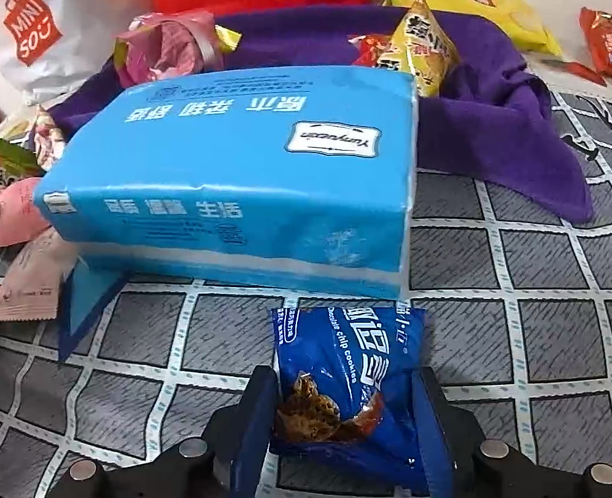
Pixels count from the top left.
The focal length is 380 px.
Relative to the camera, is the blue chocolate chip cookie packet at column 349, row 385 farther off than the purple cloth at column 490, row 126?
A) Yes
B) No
B

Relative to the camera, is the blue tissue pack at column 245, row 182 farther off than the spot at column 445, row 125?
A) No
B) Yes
A

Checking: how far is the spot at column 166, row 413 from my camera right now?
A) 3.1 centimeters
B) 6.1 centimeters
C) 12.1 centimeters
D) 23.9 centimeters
C

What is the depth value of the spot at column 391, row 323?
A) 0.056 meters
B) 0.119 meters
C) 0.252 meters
B

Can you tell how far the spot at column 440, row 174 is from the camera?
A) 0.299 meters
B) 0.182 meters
B

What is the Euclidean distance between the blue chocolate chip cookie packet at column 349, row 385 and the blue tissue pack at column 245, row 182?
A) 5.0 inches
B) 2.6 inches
B

